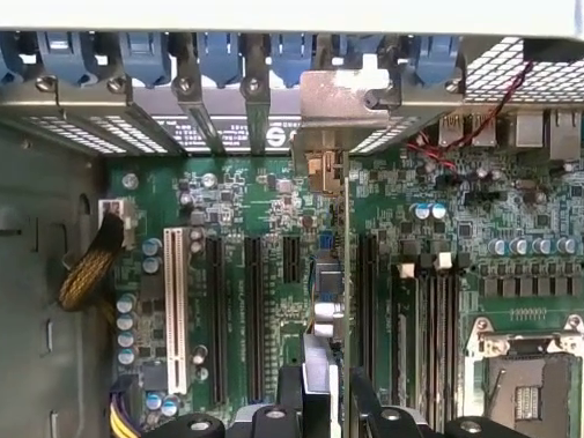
What is the depth separation between the thin flat gpu seen at column 324, row 294 and the silver open CPU socket seen at column 525, row 380, the farther of the two, in inches?
by 4.2 in
Please tell me the depth of the surface at column 547, row 111 as seen from the camera. Use inches.
It's 9.0 in away.
The surface at column 387, row 49 to the silver open CPU socket seen at column 525, row 380, how far, in inches?
Straight line: 8.3 in.
What is the depth value of the surface at column 20, row 411, in inches?
Approximately 6.2 in.
Along the viewing direction, how far away is the surface at column 387, row 49, in inches?
Roughly 5.5 in from the viewpoint.
